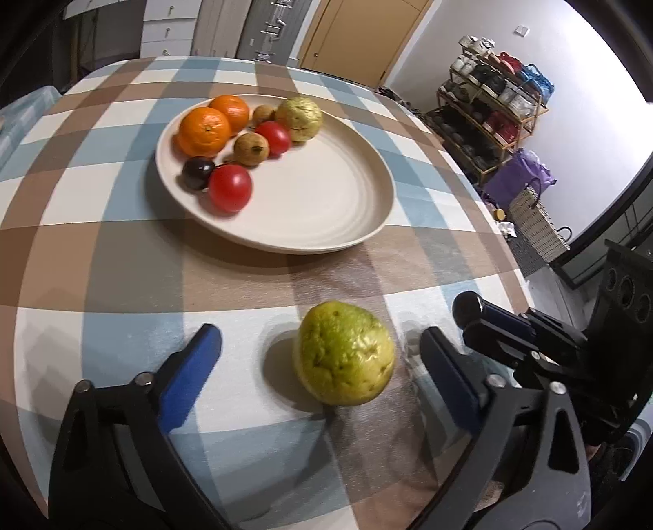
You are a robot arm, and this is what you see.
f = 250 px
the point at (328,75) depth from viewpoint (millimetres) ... 1924
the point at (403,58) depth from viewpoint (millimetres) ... 1869
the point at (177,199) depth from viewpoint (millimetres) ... 121
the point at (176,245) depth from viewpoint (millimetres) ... 135
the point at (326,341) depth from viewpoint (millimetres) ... 98
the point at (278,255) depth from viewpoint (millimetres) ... 158
